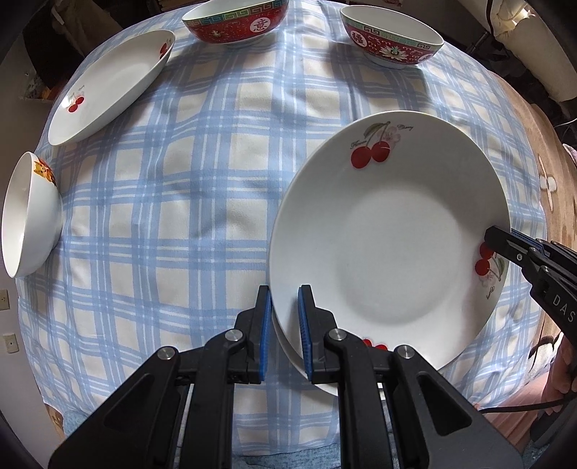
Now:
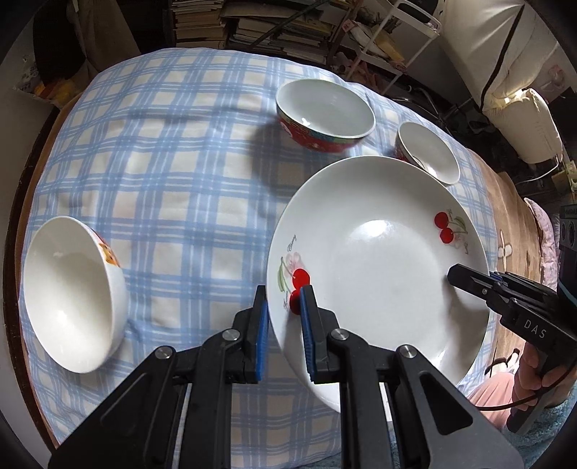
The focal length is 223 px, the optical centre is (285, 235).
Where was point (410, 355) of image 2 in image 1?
on the gripper
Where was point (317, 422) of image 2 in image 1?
[234, 397]
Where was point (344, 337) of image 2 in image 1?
on the gripper
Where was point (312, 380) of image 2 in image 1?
on the gripper
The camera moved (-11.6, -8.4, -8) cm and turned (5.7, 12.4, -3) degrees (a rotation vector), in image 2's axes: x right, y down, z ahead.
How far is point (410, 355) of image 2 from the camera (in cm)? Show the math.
Same point in image 1: it moves with the camera, so can't triangulate
Estimated depth ≈ 6.0 cm
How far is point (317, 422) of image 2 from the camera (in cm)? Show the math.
Same point in image 1: (234, 397)
Lens distortion: too large to triangulate
Estimated depth ≈ 19.7 cm
